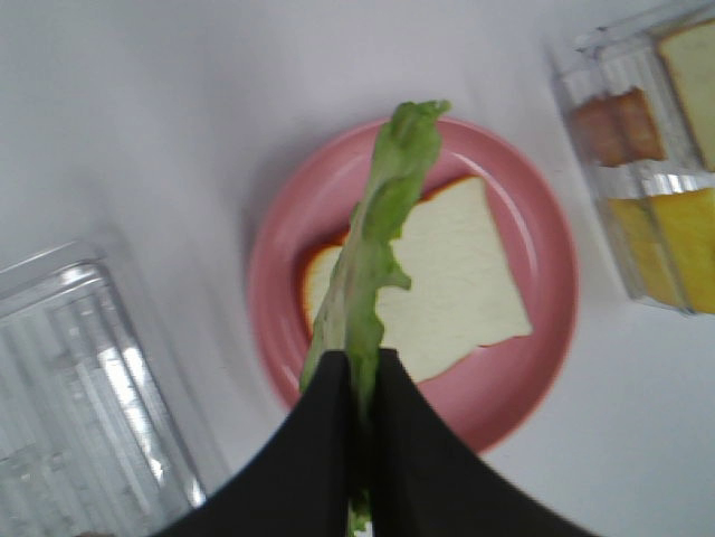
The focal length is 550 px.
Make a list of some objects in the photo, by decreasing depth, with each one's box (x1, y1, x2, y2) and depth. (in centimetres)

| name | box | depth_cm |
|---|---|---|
| white bread slice | [658, 19, 715, 171] | 40.1 |
| pink plate | [249, 119, 578, 451] | 35.4 |
| white bread slice | [302, 177, 531, 381] | 33.4 |
| clear plastic container | [556, 1, 715, 313] | 32.4 |
| clear plastic container | [0, 243, 207, 537] | 29.6 |

